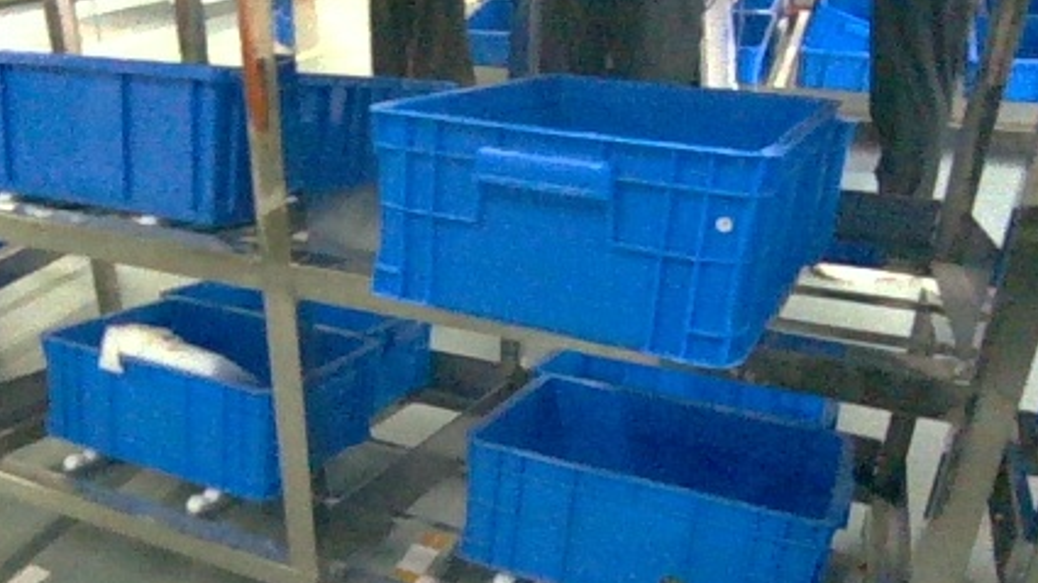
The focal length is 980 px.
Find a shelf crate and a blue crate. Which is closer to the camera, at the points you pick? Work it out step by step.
Shelf crate: at (399, 340), depth: about 171.6 cm
Blue crate: at (606, 489), depth: about 112.1 cm
Compare the depths: 112.1 < 171.6
Answer: blue crate
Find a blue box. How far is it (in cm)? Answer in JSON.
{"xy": [616, 213], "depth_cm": 73.1}
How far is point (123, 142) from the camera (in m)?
1.136
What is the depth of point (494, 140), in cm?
75.5
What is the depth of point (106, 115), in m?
1.135
